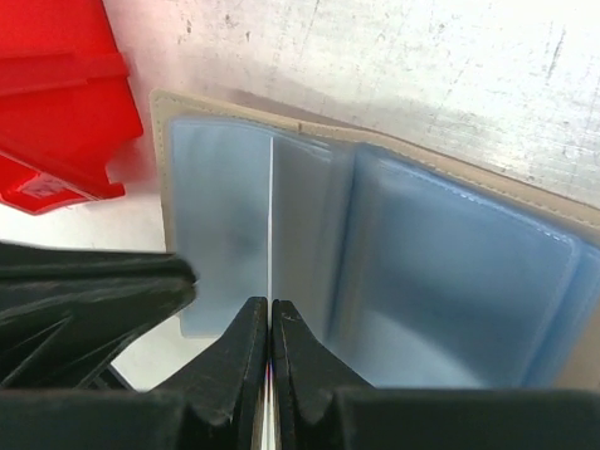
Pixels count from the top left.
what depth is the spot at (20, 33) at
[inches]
Its depth is about 7.6in.
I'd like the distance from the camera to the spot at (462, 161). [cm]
I'd estimate 13.0cm.
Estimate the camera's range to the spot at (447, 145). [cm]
About 13.3cm from the camera.
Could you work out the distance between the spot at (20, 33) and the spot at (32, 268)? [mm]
It comes to 110mm.
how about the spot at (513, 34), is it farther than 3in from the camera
Yes.
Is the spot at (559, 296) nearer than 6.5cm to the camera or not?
No.
